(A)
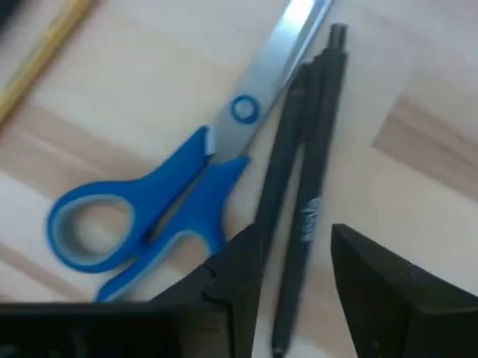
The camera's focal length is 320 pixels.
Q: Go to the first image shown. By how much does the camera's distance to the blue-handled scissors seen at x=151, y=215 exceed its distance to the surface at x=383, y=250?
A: 6.1 centimeters
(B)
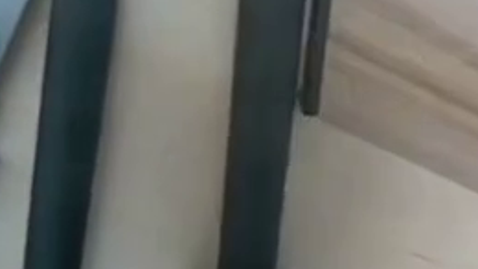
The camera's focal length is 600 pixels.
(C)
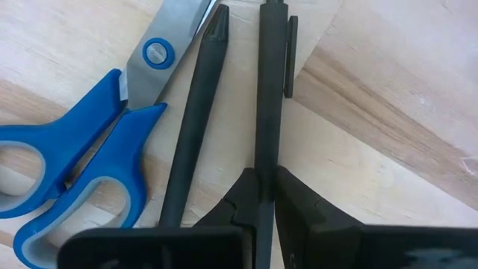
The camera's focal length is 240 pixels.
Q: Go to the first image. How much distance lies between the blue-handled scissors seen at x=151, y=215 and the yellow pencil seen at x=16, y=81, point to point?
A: 8.7 centimeters
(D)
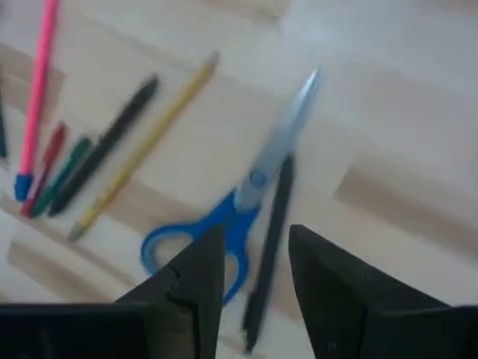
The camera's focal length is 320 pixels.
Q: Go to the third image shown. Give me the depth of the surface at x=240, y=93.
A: 10.1 centimeters
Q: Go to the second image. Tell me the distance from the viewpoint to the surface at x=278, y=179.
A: 9.0 centimeters
